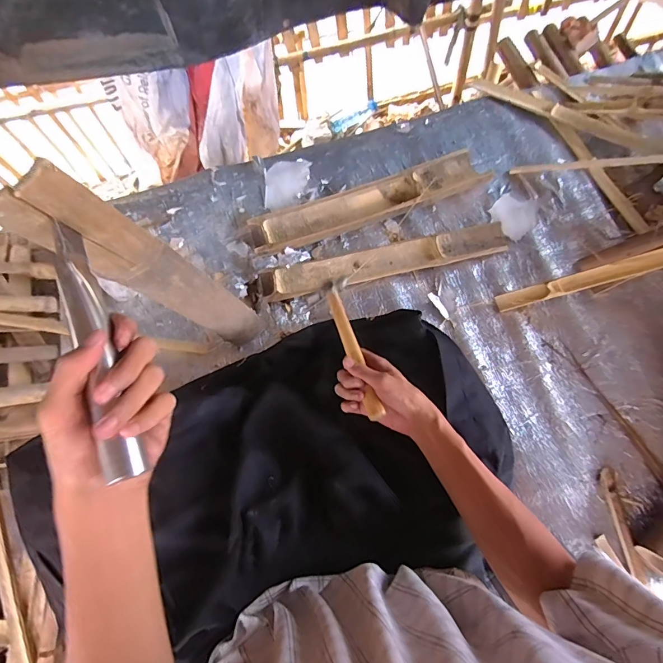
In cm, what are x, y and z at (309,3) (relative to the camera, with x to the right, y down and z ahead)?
(-6.1, -93.6, 114.3)

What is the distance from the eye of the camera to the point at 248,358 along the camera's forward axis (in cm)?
77.2

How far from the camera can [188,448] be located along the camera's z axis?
1.890 feet

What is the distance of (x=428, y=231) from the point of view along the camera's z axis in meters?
0.872

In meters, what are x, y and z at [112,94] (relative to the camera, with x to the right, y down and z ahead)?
(-0.663, -0.719, 1.215)

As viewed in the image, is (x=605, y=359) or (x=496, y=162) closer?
(x=605, y=359)

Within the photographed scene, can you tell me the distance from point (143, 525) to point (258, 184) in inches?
31.10

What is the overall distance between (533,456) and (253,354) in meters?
0.534

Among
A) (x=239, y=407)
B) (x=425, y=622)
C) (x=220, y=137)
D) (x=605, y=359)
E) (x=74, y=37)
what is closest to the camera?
(x=425, y=622)

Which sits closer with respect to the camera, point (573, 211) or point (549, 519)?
point (549, 519)

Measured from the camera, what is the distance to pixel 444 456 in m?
0.529

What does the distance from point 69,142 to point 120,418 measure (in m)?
1.669

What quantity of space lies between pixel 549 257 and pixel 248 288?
2.054ft

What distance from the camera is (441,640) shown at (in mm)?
306

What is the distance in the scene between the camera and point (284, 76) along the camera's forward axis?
1.475 meters

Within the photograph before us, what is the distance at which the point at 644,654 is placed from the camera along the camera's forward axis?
0.293m

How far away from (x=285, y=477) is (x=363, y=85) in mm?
1506

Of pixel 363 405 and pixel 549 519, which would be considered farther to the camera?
pixel 549 519

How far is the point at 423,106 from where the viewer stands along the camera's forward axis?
1596mm

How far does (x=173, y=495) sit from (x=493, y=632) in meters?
0.399

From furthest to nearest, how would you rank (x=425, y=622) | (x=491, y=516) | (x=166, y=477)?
(x=166, y=477) → (x=491, y=516) → (x=425, y=622)

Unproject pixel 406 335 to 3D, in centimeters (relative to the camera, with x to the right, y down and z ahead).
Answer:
(11.2, 0.5, 60.1)

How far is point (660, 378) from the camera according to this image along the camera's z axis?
0.711m
